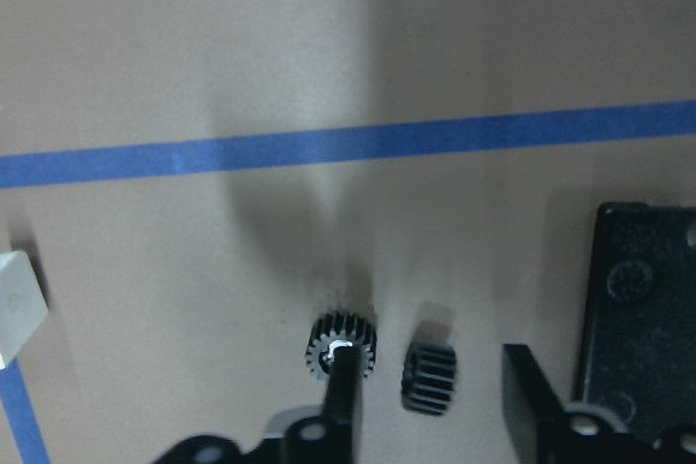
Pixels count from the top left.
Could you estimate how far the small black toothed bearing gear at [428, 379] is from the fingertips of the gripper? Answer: 1 cm.
